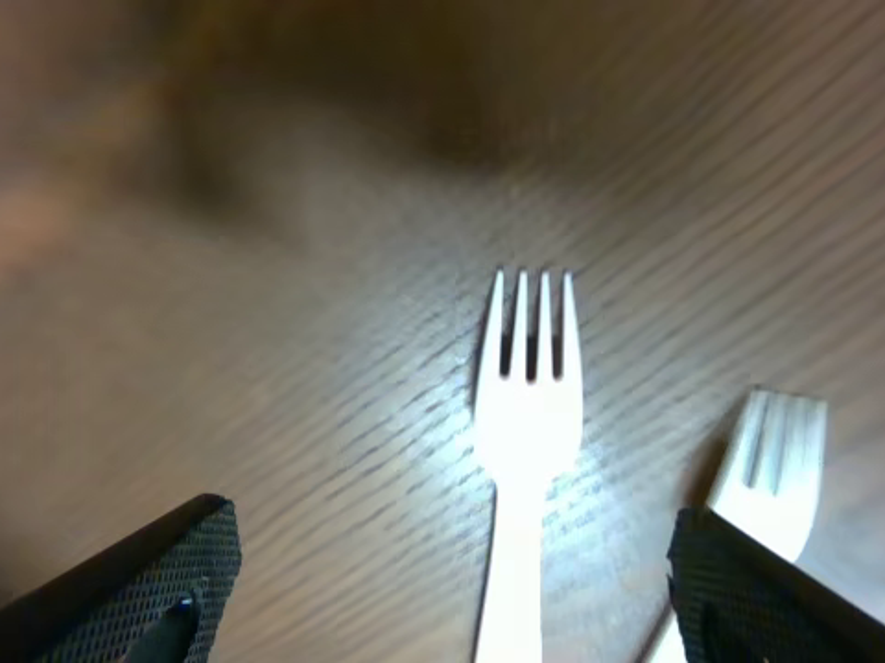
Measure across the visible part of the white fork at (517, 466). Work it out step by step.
Physical span ≈ 2.3 cm
Edges: (483, 466), (570, 466)
Span in the image = 570 − 483 = 87 px
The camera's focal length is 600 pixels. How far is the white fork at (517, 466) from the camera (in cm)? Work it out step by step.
Distance = focal length × physical span ÷ span in the image = 600 × 2.3 ÷ 87 = 15.9 cm
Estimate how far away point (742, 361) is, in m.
0.15
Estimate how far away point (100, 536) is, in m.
0.17
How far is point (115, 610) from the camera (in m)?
0.07
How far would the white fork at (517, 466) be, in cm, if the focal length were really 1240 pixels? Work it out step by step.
Distance = focal length × physical span ÷ span in the image = 1240 × 2.3 ÷ 87 = 32.8 cm
